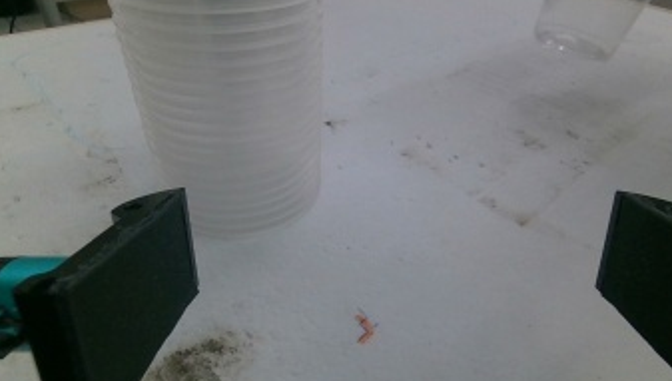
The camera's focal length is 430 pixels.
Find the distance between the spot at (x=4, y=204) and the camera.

189 mm

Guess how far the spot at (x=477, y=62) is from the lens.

340 mm

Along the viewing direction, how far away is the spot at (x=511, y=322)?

148 mm

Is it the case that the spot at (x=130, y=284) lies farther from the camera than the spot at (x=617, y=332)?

No

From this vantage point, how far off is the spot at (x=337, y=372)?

132 mm

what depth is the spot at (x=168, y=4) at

129 mm

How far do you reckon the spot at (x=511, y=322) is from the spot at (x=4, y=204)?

210 mm

